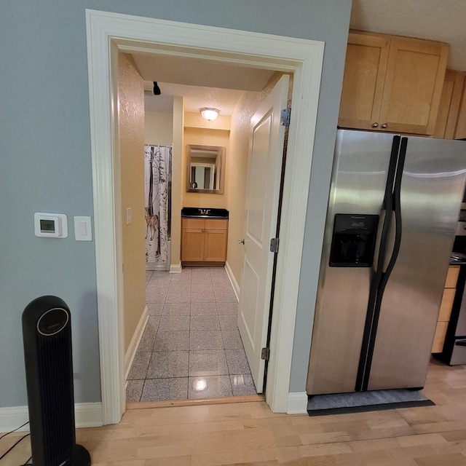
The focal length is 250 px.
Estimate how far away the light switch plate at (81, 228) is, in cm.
125.4
